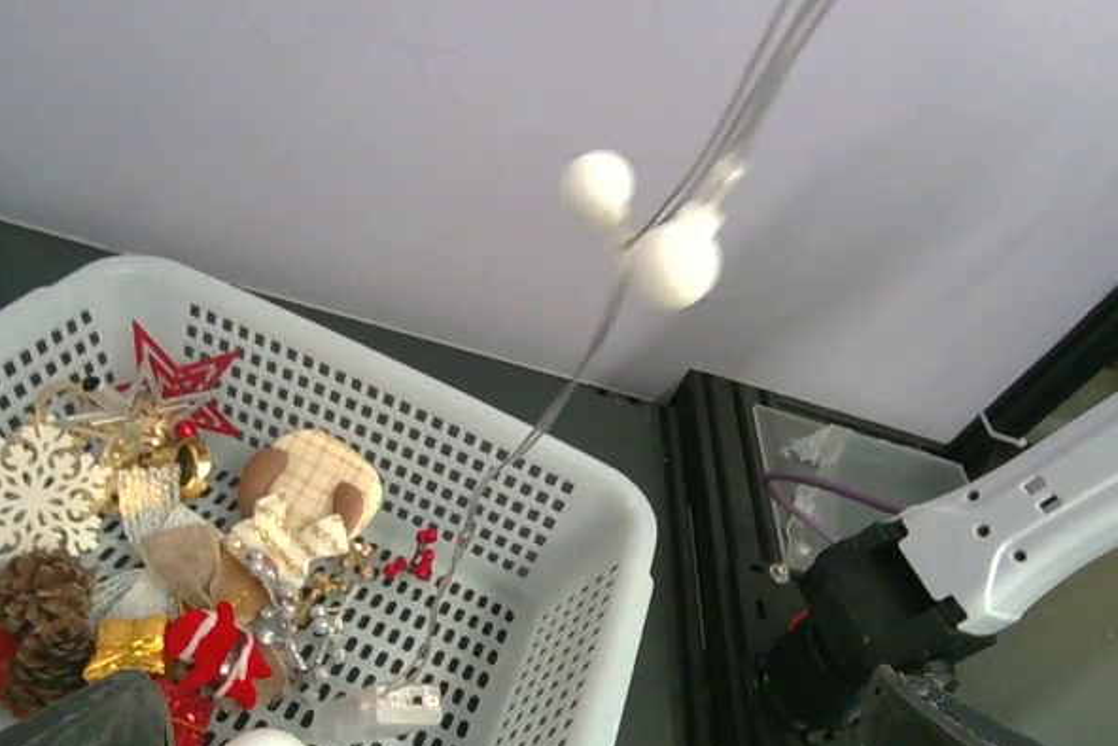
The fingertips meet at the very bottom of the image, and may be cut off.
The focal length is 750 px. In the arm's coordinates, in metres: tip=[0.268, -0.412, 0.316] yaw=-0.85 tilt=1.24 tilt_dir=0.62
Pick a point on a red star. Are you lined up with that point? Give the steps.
Red star: at (178, 377)
Spot straight below the gripper: below the image
Error right in the image ≈ -0.144 m
Error up in the image ≈ 0.290 m
Image right, in the arm's axes = (cos(yaw), sin(yaw)) = (cos(-0.85), sin(-0.85)) = (0.660, -0.751)
Image up, in the arm's axes = (-sin(yaw), cos(yaw)) = (0.751, 0.660)
Move = error right × image right + error up × image up = -0.144 × (0.660, -0.751) + 0.290 × (0.751, 0.660) = (0.123, 0.300) m
Goal = tip + move = (0.268, -0.412) + (0.123, 0.300) = (0.391, -0.112) m
Length of the move = √(0.123² + 0.300²) = 0.324 m
Lined up (within 0.02 m)? 0.324 ≥ 0.02, so no
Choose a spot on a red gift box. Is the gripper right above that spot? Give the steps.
Red gift box: at (192, 709)
Spot straight below the gripper: below the image
Error right in the image ≈ -0.082 m
Error up in the image ≈ 0.109 m
Image right, in the arm's axes = (cos(yaw), sin(yaw)) = (cos(-0.85), sin(-0.85)) = (0.660, -0.751)
Image up, in the arm's axes = (-sin(yaw), cos(yaw)) = (0.751, 0.660)
Move = error right × image right + error up × image up = -0.082 × (0.660, -0.751) + 0.109 × (0.751, 0.660) = (0.028, 0.134) m
Goal = tip + move = (0.268, -0.412) + (0.028, 0.134) = (0.296, -0.278) m
Length of the move = √(0.028² + 0.134²) = 0.137 m
Lined up (within 0.02 m)? 0.137 ≥ 0.02, so no
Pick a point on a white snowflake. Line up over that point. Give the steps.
White snowflake: at (34, 489)
Spot straight below the gripper: below the image
Error right in the image ≈ -0.190 m
Error up in the image ≈ 0.208 m
Image right, in the arm's axes = (cos(yaw), sin(yaw)) = (cos(-0.85), sin(-0.85)) = (0.660, -0.751)
Image up, in the arm's axes = (-sin(yaw), cos(yaw)) = (0.751, 0.660)
Move = error right × image right + error up × image up = -0.190 × (0.660, -0.751) + 0.208 × (0.751, 0.660) = (0.031, 0.280) m
Goal = tip + move = (0.268, -0.412) + (0.031, 0.280) = (0.299, -0.132) m
Length of the move = √(0.031² + 0.280²) = 0.282 m
Lined up before the move (within 0.02 m)? 0.282 ≥ 0.02, so no
